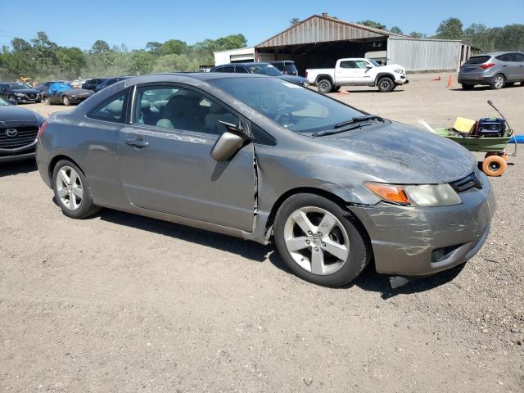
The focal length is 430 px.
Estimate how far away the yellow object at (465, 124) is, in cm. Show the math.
Opposite edges: (454, 122), (472, 127)
Actual span ≈ 29.4 cm
Apparent span = sqrt((472 - 454)^2 + (127 - 122)^2) = 19 px
Depth = focal length * actual span / apparent span = 430 * 29.4 / 19 = 665.4 cm
